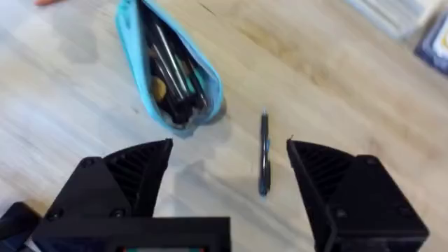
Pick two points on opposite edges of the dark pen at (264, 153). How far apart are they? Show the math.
Physical span ~ 13.5 cm
Edges: (264, 110), (264, 195)
Apparent span = 195 - 110 = 85 px
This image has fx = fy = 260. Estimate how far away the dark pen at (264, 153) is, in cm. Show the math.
Distance from the camera = focal length * physical span / apparent span = 260 * 13.5 / 85 = 41.3 cm
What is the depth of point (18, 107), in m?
0.38
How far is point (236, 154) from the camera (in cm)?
40.6
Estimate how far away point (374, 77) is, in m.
0.45
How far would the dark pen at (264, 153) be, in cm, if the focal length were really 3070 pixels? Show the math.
Distance from the camera = focal length * physical span / apparent span = 3070 * 13.5 / 85 = 487.6 cm
